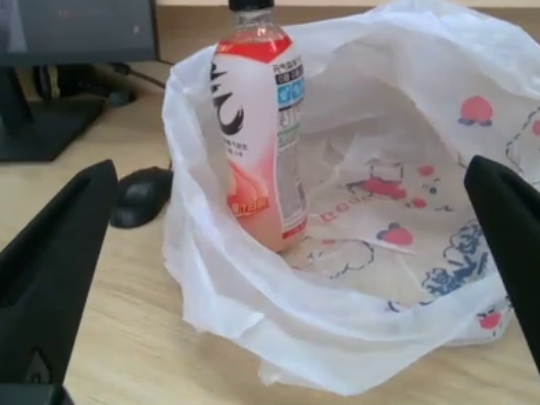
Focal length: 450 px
Distance (point (525, 389), the white printed shopping bag near (427, 232)) = 6 inches.
Distance (point (471, 364), the black mouse near (142, 197)) = 12 inches.
Distance (point (28, 50), point (441, 22)) = 19 inches.
Distance (point (426, 374), point (149, 186)) = 12 inches.
